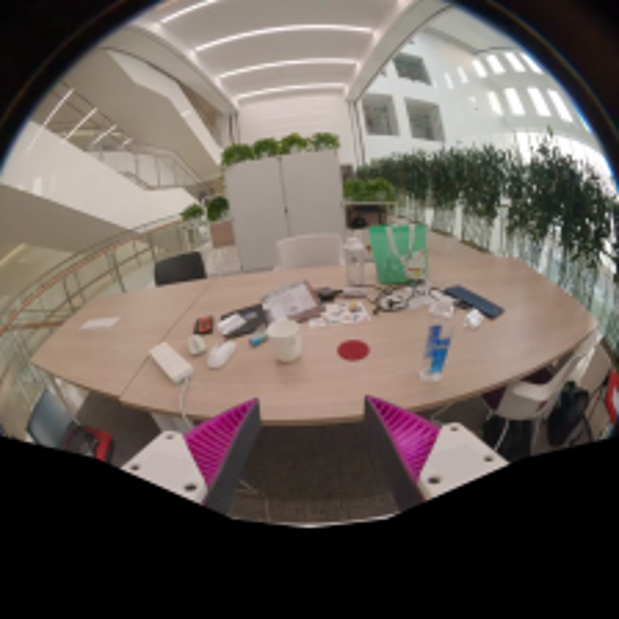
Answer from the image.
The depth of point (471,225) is 2.8 meters.
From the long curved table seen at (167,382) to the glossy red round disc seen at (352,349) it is 0.6 meters.
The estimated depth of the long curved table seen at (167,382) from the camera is 0.6 meters.
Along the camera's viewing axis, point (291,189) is 2.9 meters out.
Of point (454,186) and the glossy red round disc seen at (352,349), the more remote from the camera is point (454,186).
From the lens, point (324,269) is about 1.3 meters away.
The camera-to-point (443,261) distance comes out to 1.3 meters.
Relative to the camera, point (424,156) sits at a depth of 3.3 meters.
